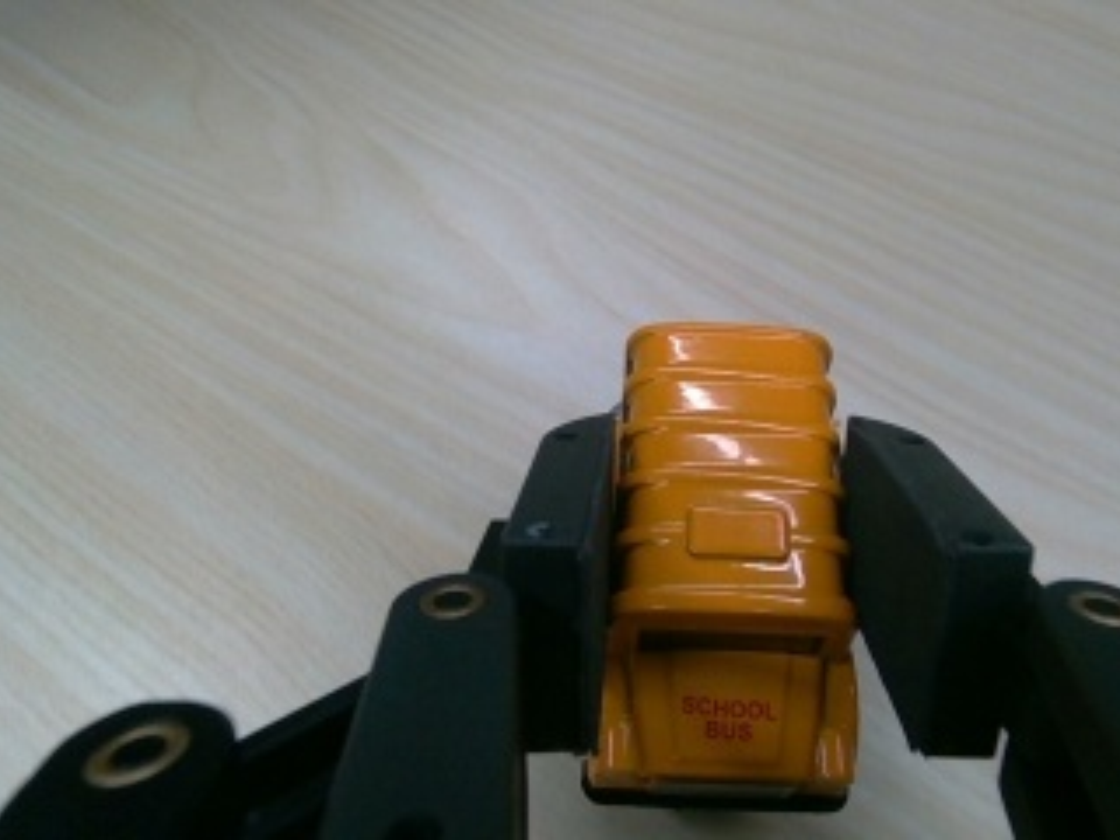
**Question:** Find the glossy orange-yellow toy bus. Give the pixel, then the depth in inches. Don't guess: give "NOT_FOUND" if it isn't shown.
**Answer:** (726,579), 3.3 inches

